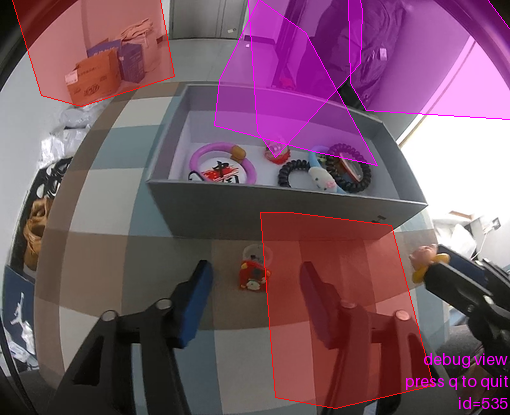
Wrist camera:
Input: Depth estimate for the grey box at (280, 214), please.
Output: 10.4 centimetres
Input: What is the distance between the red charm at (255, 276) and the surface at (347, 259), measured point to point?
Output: 8.1 centimetres
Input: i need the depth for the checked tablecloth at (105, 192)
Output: 13.1 centimetres
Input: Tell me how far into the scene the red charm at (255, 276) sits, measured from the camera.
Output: 11.1 centimetres
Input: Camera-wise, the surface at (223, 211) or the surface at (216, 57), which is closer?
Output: the surface at (223, 211)
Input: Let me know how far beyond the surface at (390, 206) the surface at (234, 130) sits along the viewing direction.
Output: 5.8 centimetres
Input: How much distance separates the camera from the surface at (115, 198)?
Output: 13.1 centimetres
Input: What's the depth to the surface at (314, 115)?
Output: 14.8 centimetres
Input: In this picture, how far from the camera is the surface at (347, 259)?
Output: 14.3 centimetres
